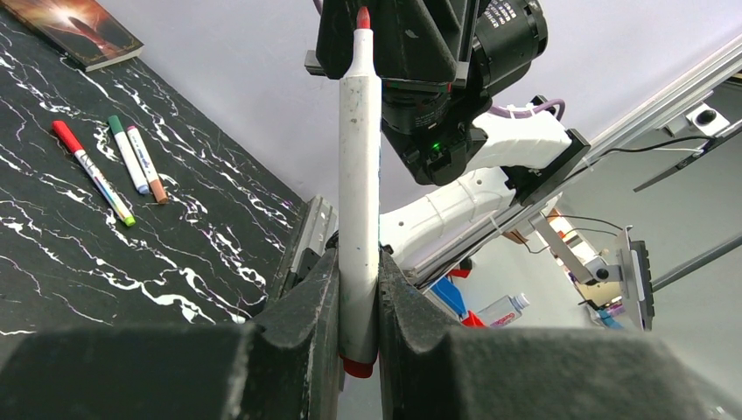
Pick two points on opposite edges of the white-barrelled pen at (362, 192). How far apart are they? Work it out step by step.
Real size ≈ 1.1 cm
Opposite edges: (339, 192), (378, 192)
Size in pixels = 378 - 339 = 39 px
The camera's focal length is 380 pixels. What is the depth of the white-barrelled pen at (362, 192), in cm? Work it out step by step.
Distance from the camera = focal length · real size / size in pixels = 380 · 1.1 / 39 = 10.7 cm
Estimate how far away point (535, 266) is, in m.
3.027
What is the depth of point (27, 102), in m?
0.406
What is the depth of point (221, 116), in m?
0.697
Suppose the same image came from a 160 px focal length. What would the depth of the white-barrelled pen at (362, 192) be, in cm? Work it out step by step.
Distance from the camera = focal length · real size / size in pixels = 160 · 1.1 / 39 = 4.5 cm
